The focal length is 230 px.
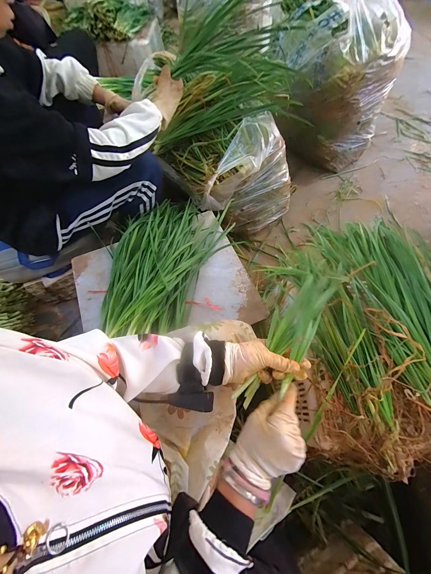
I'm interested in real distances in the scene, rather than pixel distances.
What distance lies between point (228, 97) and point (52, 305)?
99.2 cm

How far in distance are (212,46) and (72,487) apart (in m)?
0.956

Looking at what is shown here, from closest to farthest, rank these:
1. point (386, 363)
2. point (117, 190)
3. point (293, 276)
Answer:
point (386, 363) → point (293, 276) → point (117, 190)

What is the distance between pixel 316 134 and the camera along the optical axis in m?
1.056

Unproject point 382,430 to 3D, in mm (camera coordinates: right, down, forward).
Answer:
(283, 243, 398)

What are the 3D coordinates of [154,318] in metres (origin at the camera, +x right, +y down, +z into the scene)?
(-0.142, 0.073, 0.550)

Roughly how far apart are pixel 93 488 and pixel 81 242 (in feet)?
2.392

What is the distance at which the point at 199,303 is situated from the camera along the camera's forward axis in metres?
0.621

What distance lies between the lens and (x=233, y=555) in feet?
0.887

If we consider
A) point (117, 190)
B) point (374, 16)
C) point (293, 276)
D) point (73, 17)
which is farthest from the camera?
point (73, 17)

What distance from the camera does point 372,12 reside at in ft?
2.706

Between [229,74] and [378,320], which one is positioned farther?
[229,74]

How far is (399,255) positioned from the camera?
0.559 metres

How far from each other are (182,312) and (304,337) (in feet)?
1.028

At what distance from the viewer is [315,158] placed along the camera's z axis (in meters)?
1.156

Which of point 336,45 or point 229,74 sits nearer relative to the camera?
point 229,74

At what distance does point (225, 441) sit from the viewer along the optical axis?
0.423 meters

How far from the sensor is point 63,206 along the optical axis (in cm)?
64.3

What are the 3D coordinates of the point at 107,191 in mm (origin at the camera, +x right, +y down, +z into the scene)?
(-294, -260, 641)

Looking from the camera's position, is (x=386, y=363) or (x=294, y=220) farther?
(x=294, y=220)

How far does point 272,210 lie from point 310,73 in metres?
0.543

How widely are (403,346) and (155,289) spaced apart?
52.8cm

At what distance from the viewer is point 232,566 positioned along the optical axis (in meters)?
0.264
